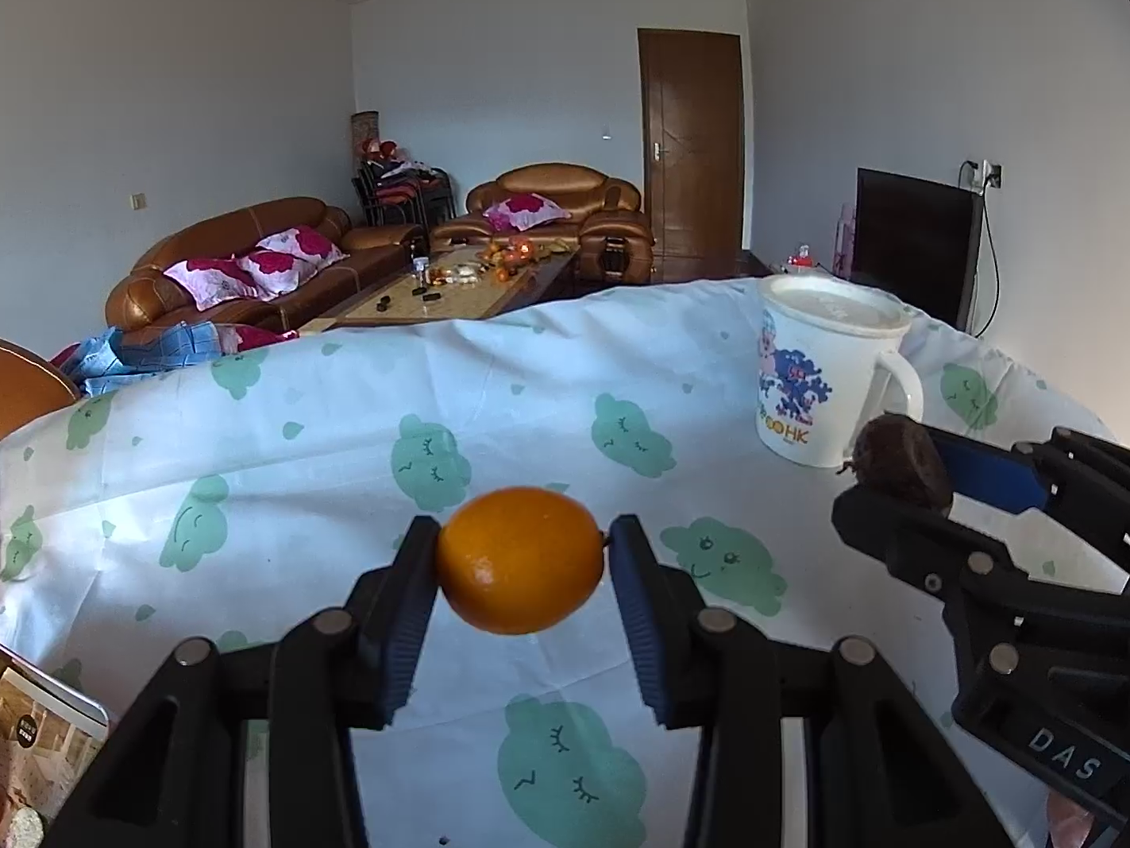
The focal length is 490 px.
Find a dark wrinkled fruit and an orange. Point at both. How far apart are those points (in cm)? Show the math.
Dark wrinkled fruit: pixel (897, 462), depth ≈ 10.1 cm
Orange: pixel (518, 555), depth ≈ 9.9 cm
Difference across the image ≈ 10.2 cm
Depth difference = 10.1 − 9.9 = 0.2 cm
Total distance = √(difference across the image² + depth difference²) = √(10.2² + 0.2²) = 10.2 cm
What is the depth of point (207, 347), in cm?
120.8
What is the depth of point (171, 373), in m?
0.274
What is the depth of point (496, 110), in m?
3.603
